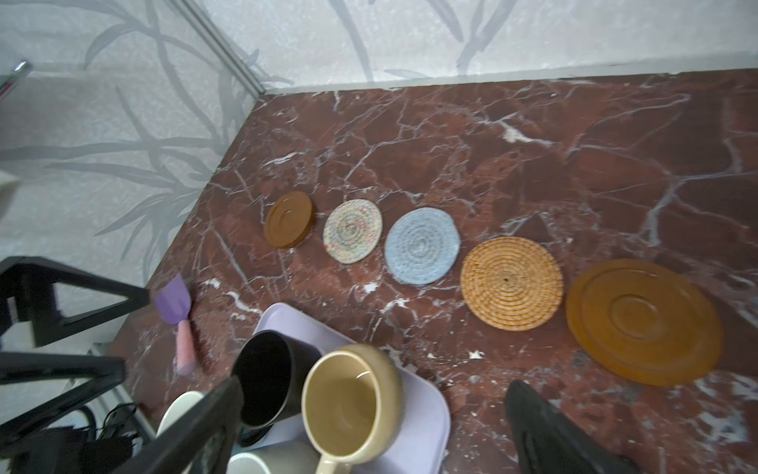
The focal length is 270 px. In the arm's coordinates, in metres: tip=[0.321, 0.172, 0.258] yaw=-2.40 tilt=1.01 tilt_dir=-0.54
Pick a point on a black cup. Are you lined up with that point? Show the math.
Black cup: at (274, 361)
Going straight down, the gripper lands at: (457, 389)
Offset right in the image ≈ -0.211 m
Offset up in the image ≈ 0.030 m
Image right, in the arm's axes = (cos(yaw), sin(yaw)) = (cos(-2.40), sin(-2.40)) = (-0.737, -0.675)
Image up, in the arm's axes = (-sin(yaw), cos(yaw)) = (0.675, -0.737)
Move = offset right · image right + offset up · image up = -0.211 · (-0.737, -0.675) + 0.030 · (0.675, -0.737) = (0.176, 0.120) m
Goal = tip + move = (0.321, 0.172) + (0.176, 0.120) = (0.497, 0.292) m
Length of the move = √(0.176² + 0.120²) = 0.213 m
Lined up (within 0.02 m)? 0.213 ≥ 0.02, so no
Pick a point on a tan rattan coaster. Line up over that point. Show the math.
Tan rattan coaster: at (511, 282)
Going straight down, the gripper lands at: (457, 389)
Offset right in the image ≈ 0.078 m
Offset up in the image ≈ 0.103 m
Image right, in the arm's axes = (cos(yaw), sin(yaw)) = (cos(-2.40), sin(-2.40)) = (-0.737, -0.675)
Image up, in the arm's axes = (-sin(yaw), cos(yaw)) = (0.675, -0.737)
Move = offset right · image right + offset up · image up = 0.078 · (-0.737, -0.675) + 0.103 · (0.675, -0.737) = (0.012, -0.129) m
Goal = tip + move = (0.321, 0.172) + (0.012, -0.129) = (0.333, 0.043) m
Length of the move = √(0.012² + (-0.129)²) = 0.130 m
Lined up already (within 0.02 m)? 0.130 ≥ 0.02, so no
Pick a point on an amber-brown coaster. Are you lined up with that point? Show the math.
Amber-brown coaster: at (643, 321)
Going straight down, the gripper lands at: (457, 389)
Offset right in the image ≈ 0.179 m
Offset up in the image ≈ 0.052 m
Image right, in the arm's axes = (cos(yaw), sin(yaw)) = (cos(-2.40), sin(-2.40)) = (-0.737, -0.675)
Image up, in the arm's axes = (-sin(yaw), cos(yaw)) = (0.675, -0.737)
Move = offset right · image right + offset up · image up = 0.179 · (-0.737, -0.675) + 0.052 · (0.675, -0.737) = (-0.097, -0.159) m
Goal = tip + move = (0.321, 0.172) + (-0.097, -0.159) = (0.224, 0.013) m
Length of the move = √((-0.097)² + (-0.159)²) = 0.186 m
Lined up (within 0.02 m)? 0.186 ≥ 0.02, so no
